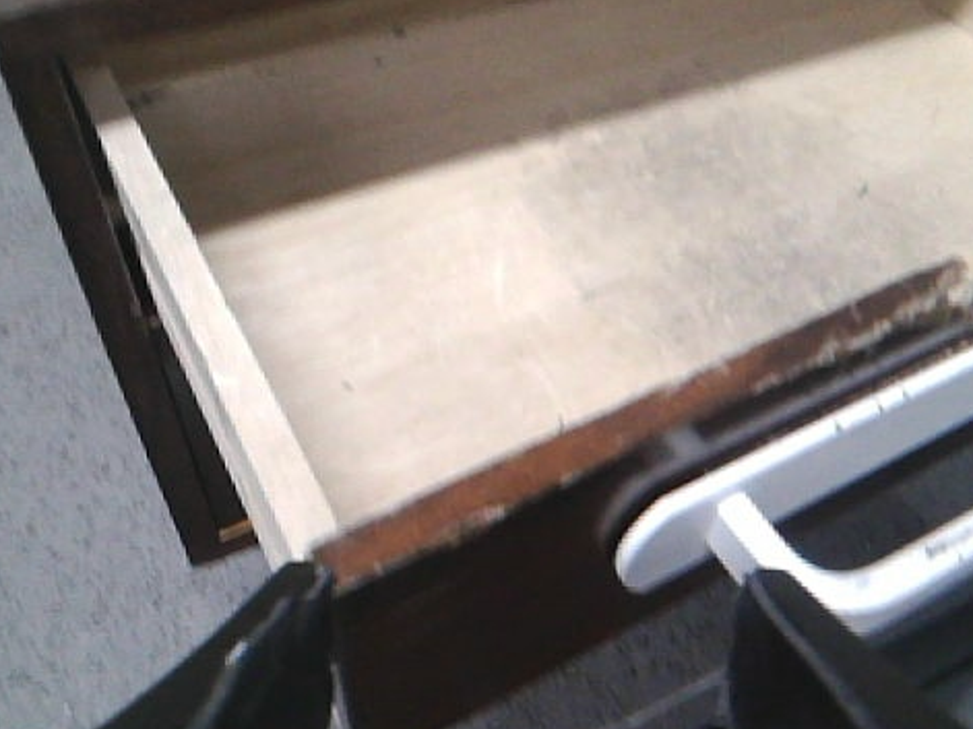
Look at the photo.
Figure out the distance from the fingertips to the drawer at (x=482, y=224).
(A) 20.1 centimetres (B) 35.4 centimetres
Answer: (A)
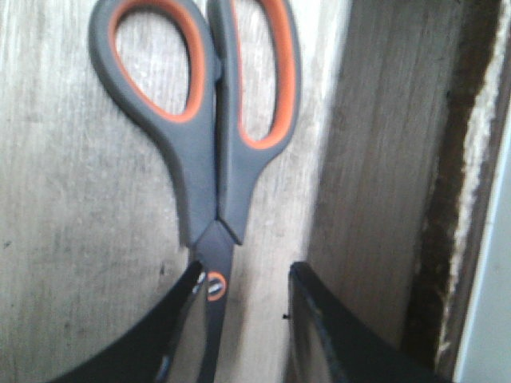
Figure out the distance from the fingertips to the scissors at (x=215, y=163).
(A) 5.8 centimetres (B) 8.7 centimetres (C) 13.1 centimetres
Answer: (A)
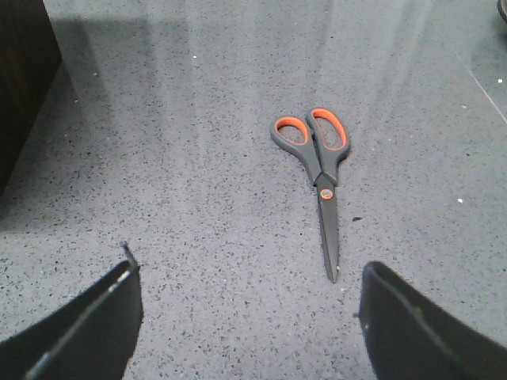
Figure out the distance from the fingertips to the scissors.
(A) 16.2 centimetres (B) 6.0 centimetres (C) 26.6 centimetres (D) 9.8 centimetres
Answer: (C)
